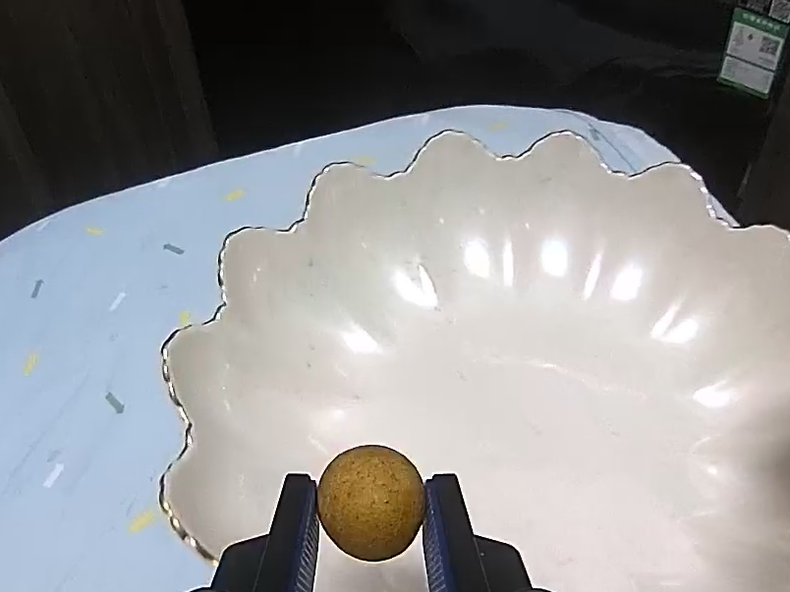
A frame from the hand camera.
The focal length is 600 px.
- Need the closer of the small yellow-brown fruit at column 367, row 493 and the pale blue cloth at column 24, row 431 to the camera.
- The small yellow-brown fruit is closer.
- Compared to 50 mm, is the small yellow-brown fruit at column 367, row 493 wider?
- no
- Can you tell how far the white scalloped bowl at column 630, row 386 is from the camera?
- That's 260 mm.
